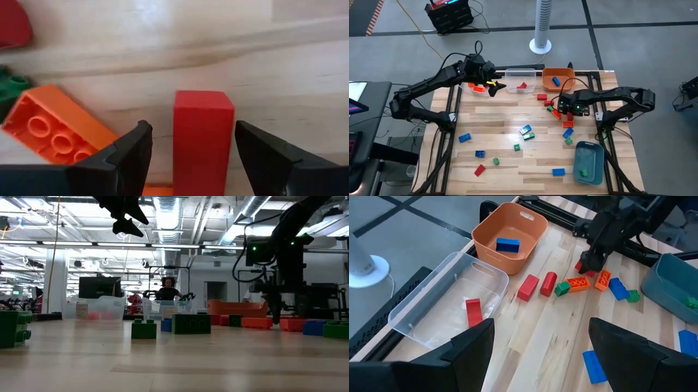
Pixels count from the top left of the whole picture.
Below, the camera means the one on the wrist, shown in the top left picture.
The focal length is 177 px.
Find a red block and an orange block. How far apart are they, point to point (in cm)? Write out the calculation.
Red block: at (202, 136), depth ≈ 8.8 cm
Orange block: at (54, 128), depth ≈ 10.2 cm
Gap in the image plane ≈ 8.4 cm
Depth gap = 10.2 − 8.8 = 1.4 cm
Distance = √(gap in the image plane² + depth gap²) = √(8.4² + 1.4²) = 8.5 cm
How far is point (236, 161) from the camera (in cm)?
12.7
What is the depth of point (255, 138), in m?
0.082
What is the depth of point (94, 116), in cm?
12.3
